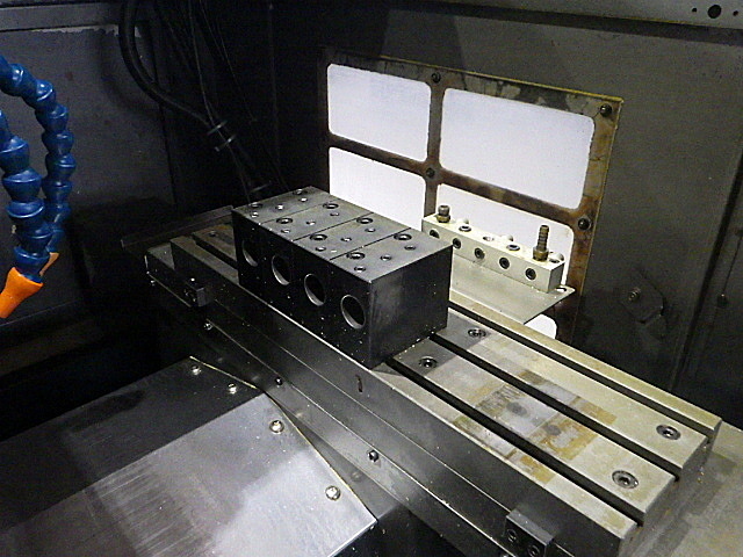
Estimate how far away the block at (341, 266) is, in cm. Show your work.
Edges: (232, 231), (447, 320)
Physical size ≈ 19.9 cm
Size in the image = sqrt((447 - 232)^2 + (320 - 231)^2) = 233 px
Focal length ≈ 600 px
Distance from the camera = focal length * physical size / size in the image = 600 * 19.9 / 233 = 51.2 cm
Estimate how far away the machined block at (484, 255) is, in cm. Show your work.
Edges: (422, 228), (562, 277)
Physical size ≈ 15.0 cm
Size in the image = sqrt((562 - 422)^2 + (277 - 228)^2) = 148 px
Distance from the camera = focal length * physical size / size in the image = 600 * 15.0 / 148 = 60.8 cm
